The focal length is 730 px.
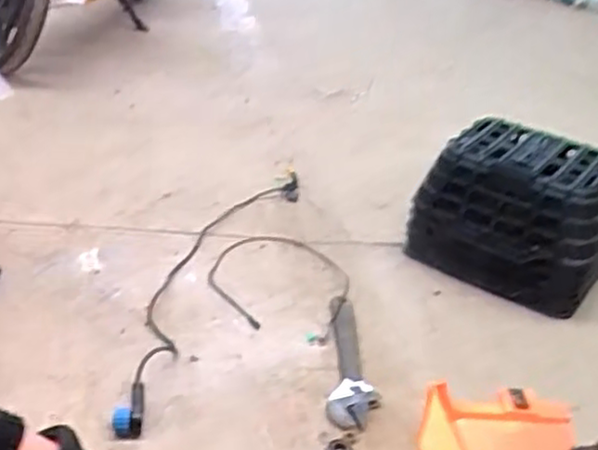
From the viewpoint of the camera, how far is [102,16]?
8.543 ft

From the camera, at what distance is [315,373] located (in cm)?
102.8

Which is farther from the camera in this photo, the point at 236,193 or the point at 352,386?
the point at 236,193

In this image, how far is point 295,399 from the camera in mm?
985

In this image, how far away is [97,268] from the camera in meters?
1.199

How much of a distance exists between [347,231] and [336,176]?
1.022 feet

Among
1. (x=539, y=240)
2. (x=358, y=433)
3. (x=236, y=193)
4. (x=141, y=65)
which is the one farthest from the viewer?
(x=141, y=65)

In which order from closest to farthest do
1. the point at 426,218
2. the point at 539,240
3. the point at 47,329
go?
the point at 47,329 < the point at 539,240 < the point at 426,218

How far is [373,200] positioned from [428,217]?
0.246 m

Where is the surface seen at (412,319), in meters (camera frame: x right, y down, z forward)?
(0.180, 0.151, 1.180)

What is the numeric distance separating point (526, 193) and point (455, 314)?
228mm

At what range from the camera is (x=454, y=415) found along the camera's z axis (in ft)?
1.457

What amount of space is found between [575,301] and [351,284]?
1.190 feet

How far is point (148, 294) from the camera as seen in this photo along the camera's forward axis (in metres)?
1.134

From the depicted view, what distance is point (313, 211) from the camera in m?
1.480

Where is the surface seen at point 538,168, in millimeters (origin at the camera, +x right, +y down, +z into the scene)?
(395, -93, 1255)

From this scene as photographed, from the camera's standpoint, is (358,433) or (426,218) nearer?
(358,433)

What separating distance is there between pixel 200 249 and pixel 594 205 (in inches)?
25.39

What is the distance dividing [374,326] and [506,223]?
0.919 feet

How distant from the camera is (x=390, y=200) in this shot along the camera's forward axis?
155.2 centimetres

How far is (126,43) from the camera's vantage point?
8.170 ft

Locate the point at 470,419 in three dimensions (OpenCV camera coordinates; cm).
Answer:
(10.2, 11.6, 44.3)

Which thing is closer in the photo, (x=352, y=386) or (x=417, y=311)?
(x=352, y=386)
